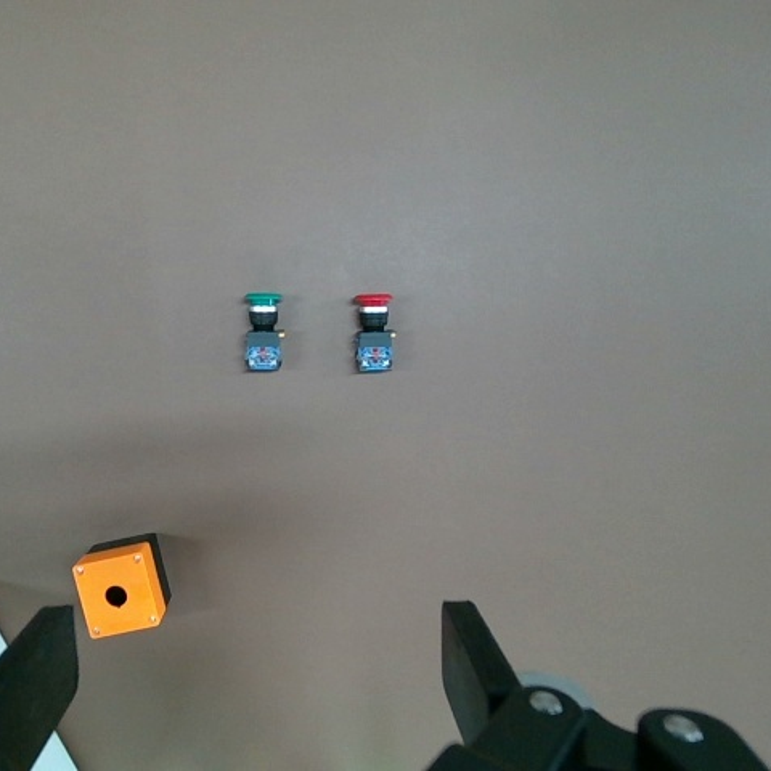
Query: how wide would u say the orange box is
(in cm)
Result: It's about 8.7 cm across.
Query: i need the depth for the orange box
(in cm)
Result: 61.6 cm.
